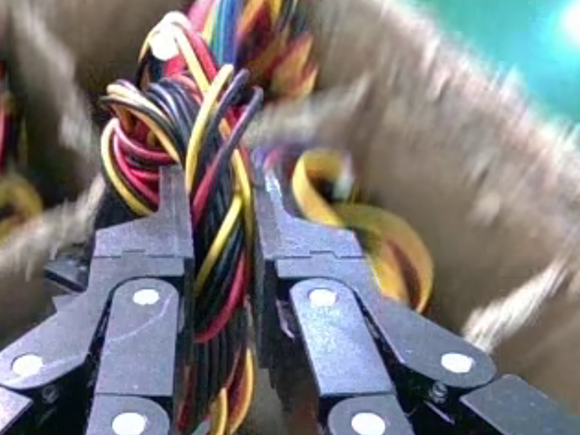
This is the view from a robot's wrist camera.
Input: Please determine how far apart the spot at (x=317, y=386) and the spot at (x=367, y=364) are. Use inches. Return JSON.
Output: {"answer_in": 0.3}
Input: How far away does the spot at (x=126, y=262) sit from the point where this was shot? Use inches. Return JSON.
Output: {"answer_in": 4.7}
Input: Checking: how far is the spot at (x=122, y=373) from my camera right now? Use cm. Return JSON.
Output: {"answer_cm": 9.4}
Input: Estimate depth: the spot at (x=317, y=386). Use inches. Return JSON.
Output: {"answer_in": 3.8}
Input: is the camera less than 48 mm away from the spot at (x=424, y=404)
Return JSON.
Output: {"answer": false}
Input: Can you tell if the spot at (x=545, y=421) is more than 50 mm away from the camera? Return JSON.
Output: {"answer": true}
